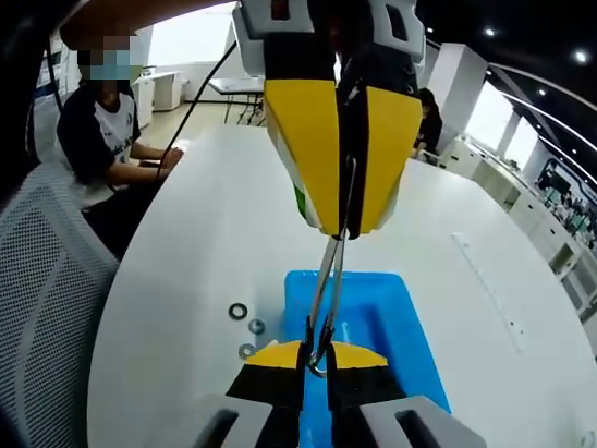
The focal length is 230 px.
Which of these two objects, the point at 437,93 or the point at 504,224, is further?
the point at 437,93

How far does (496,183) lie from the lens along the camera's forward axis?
7.402ft

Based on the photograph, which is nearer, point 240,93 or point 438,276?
point 438,276

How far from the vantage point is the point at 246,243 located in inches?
11.40

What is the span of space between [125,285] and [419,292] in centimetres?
37.2

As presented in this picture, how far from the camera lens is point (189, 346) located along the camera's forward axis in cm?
17.3

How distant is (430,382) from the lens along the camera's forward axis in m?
0.136

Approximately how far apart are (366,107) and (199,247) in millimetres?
257

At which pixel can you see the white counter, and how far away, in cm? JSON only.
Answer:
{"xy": [177, 268], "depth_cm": 23.6}

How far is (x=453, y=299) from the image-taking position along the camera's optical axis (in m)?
0.276

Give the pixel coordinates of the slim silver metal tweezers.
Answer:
[323,282]

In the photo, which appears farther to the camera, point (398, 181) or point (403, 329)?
point (403, 329)

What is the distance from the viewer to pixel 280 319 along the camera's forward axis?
217 millimetres

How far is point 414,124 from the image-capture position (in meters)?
0.064

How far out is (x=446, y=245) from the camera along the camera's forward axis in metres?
0.381

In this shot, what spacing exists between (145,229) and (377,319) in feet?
1.042

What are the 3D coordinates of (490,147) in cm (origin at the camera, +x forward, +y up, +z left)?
(374.0, 188.4, -434.7)

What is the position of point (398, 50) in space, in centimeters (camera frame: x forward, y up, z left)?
(6.2, 6.6, -3.5)

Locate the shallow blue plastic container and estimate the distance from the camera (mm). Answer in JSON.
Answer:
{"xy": [388, 312], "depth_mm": 221}

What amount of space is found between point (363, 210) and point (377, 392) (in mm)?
61
